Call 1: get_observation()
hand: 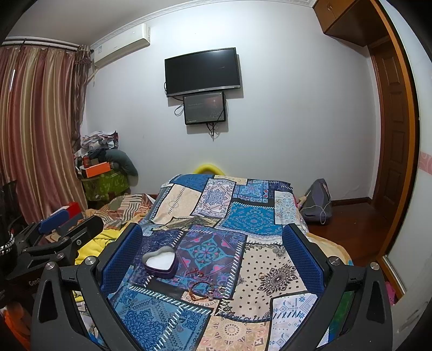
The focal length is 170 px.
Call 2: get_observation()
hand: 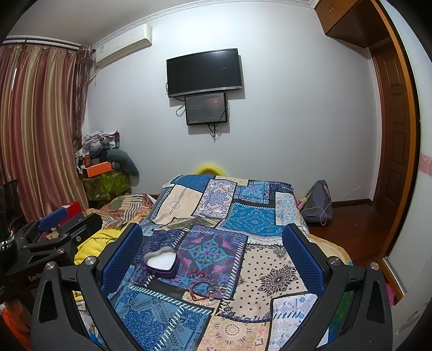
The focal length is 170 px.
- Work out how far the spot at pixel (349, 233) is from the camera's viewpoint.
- 1.11 meters
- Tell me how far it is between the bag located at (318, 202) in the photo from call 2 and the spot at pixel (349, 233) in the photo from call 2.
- 0.48 meters
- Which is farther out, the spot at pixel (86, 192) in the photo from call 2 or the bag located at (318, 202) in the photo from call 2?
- the spot at pixel (86, 192) in the photo from call 2
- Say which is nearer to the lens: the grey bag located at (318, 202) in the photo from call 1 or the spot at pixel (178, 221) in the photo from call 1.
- the spot at pixel (178, 221) in the photo from call 1
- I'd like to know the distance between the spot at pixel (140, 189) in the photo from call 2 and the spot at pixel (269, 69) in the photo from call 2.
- 1.96 meters
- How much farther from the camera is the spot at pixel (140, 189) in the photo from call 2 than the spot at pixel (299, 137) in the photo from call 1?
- 0.52 meters
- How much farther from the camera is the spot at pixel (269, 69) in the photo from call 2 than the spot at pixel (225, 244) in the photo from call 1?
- 0.80 meters
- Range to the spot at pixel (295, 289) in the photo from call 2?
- 0.26 meters
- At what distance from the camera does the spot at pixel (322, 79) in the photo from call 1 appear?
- 1.17 meters
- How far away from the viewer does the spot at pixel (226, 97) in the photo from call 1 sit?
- 1.44 meters
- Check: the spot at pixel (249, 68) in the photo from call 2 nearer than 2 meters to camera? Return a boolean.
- true
